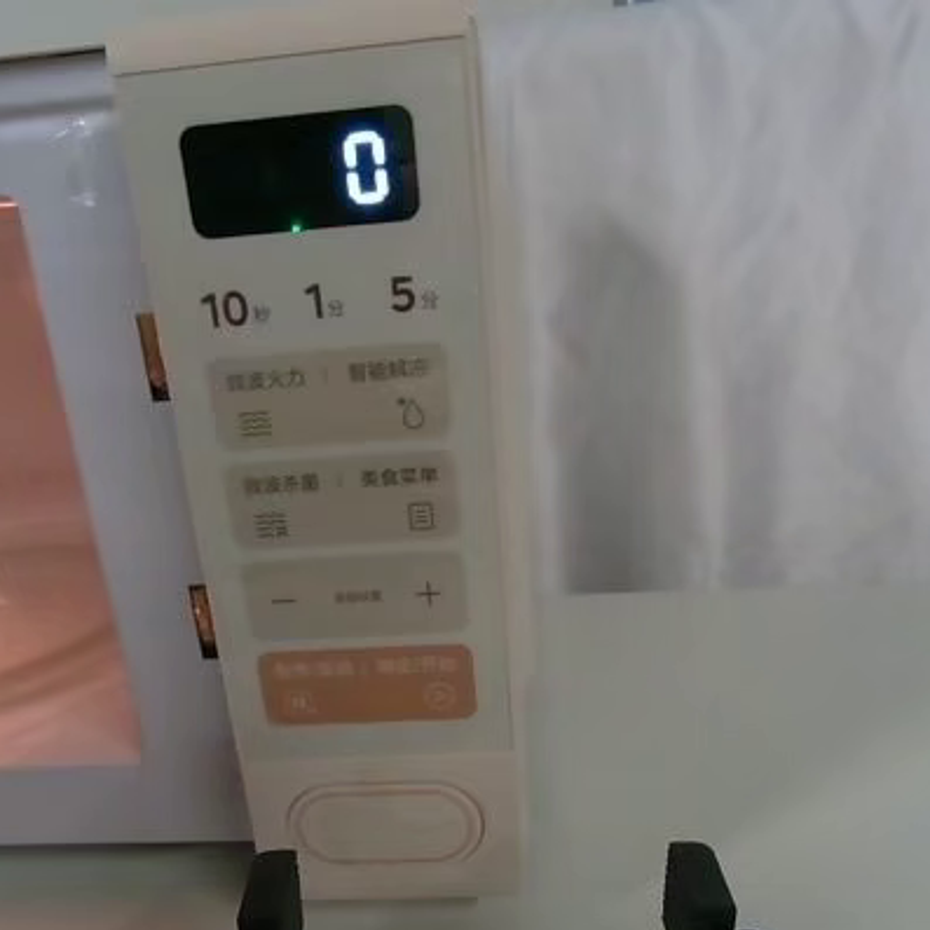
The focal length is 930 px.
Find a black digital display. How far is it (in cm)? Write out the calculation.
Location: (312, 169)
Edge pixels: (189, 185), (415, 161)
Size in the image = sqrt((415 - 189)^2 + (185 - 161)^2) = 227 px
True size: about 5.1 cm
Depth = focal length * true size / size in the image = 930 * 5.1 / 227 = 20.9 cm
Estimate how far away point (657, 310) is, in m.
0.530
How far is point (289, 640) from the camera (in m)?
0.249
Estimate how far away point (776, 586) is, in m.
0.582
